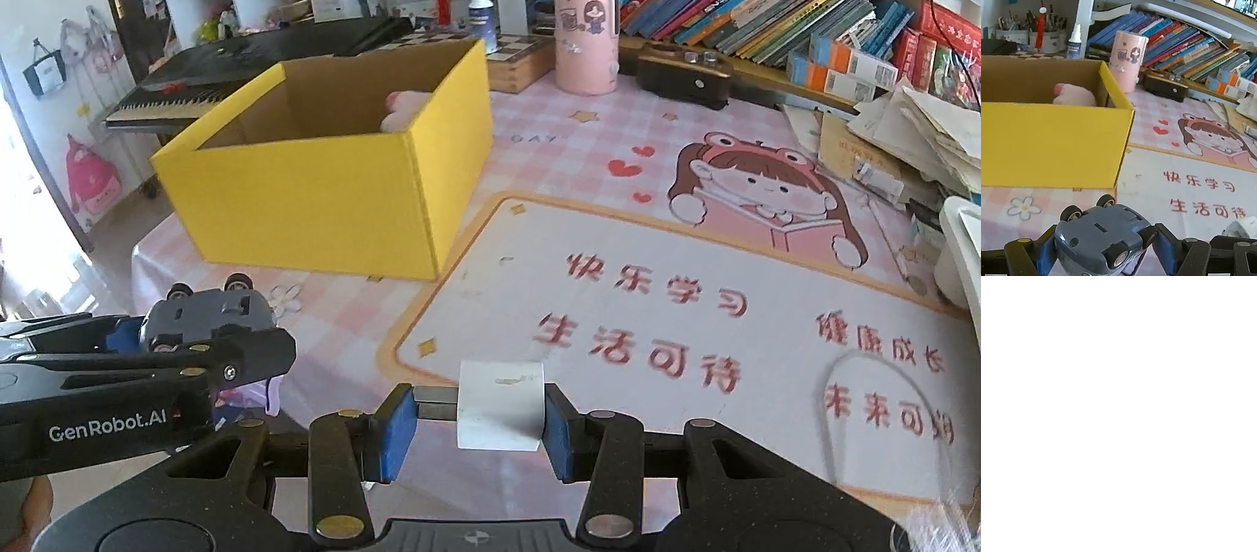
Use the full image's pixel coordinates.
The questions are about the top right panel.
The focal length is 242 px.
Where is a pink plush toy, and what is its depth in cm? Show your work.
Pixel: (1074, 95)
Edge pixels: (1053, 93), (1093, 96)
Span in pixels = √((1093 - 1053)² + (96 - 93)²) = 40 px
Physical span ≈ 6.6 cm
Depth = focal length · physical span / span in pixels = 242 · 6.6 / 40 = 39.9 cm
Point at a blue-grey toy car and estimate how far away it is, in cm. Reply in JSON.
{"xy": [1103, 242], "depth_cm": 11.6}
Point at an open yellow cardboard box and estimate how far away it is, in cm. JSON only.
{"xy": [1030, 142], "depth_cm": 25.3}
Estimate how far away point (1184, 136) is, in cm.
49.3
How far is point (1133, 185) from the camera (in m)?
0.342
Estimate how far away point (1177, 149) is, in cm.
44.2
